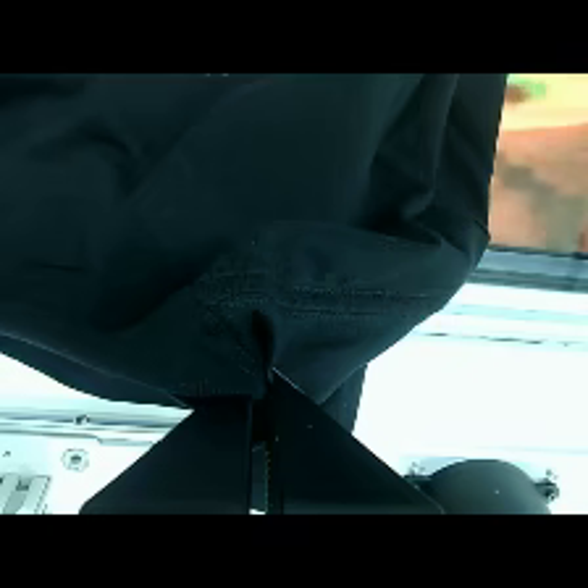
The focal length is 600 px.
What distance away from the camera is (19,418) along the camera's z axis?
1.416ft

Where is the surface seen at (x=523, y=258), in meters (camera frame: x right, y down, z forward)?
(0.171, -0.042, 0.384)

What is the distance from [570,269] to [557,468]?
0.541 feet

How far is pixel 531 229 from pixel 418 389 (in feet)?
0.426

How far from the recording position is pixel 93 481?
45.8 centimetres

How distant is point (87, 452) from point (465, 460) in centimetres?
28.3

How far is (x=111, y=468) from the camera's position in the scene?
1.487ft

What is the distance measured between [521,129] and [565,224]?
0.069 metres

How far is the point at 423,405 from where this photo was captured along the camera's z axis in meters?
0.432

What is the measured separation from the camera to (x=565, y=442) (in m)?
0.449

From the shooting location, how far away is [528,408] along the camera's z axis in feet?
1.426

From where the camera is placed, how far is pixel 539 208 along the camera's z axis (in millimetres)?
369

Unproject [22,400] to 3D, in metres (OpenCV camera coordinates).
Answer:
(-0.164, 0.054, 0.425)

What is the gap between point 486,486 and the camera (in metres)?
0.431

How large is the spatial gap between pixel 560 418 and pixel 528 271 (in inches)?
4.87

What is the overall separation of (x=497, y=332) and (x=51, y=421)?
1.045 ft

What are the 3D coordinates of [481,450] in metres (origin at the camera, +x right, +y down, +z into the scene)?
(0.169, 0.094, 0.450)

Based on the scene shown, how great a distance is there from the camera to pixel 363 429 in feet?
1.440
